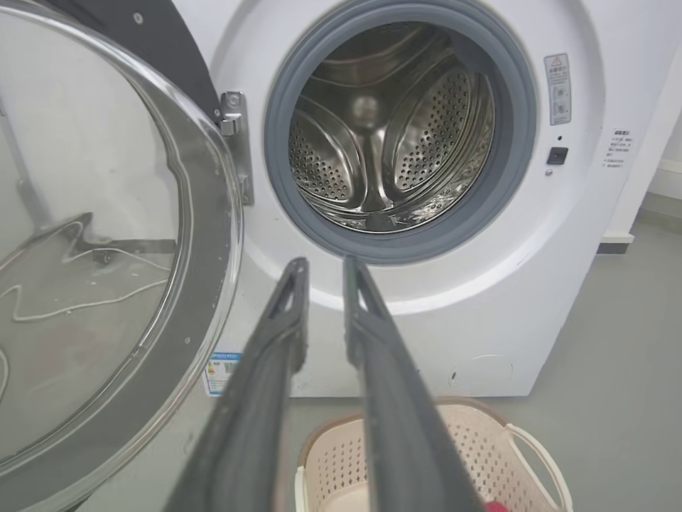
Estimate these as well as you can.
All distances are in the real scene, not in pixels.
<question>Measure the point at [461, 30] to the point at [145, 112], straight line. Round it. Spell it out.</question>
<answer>Thirty-three centimetres</answer>
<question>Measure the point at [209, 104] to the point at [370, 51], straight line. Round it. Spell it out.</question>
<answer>Forty-six centimetres</answer>
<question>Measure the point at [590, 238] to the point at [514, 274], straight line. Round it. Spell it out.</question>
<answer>Eleven centimetres</answer>
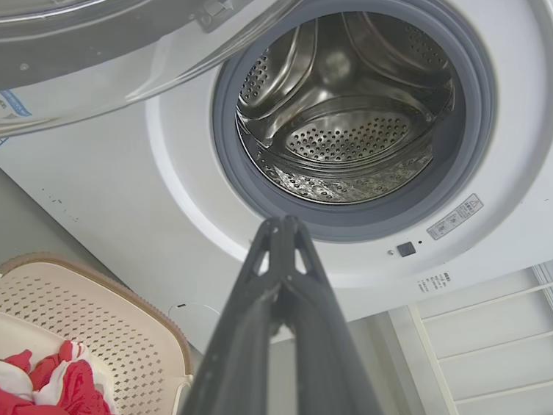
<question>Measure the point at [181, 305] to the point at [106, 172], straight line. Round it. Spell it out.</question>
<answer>Twenty-seven centimetres</answer>
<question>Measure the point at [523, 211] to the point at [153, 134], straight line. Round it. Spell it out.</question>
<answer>Forty-nine centimetres</answer>
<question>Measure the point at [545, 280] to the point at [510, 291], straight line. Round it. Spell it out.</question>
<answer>Sixteen centimetres</answer>
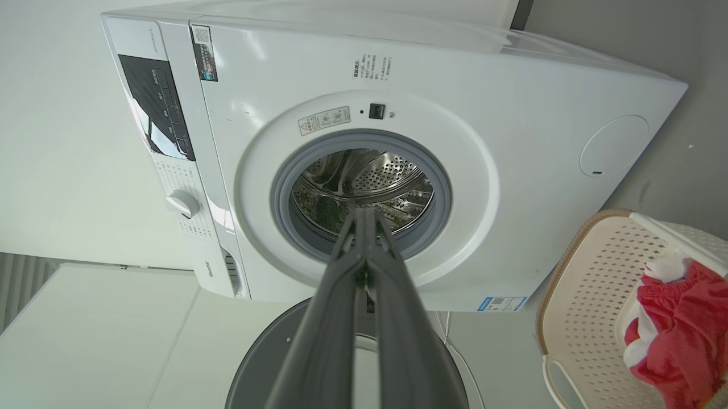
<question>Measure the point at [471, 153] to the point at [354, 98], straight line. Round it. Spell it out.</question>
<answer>Twenty-one centimetres</answer>
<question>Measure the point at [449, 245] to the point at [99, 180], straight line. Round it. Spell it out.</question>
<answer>One hundred thirty-four centimetres</answer>
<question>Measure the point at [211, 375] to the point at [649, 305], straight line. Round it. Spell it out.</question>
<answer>One hundred twenty-eight centimetres</answer>
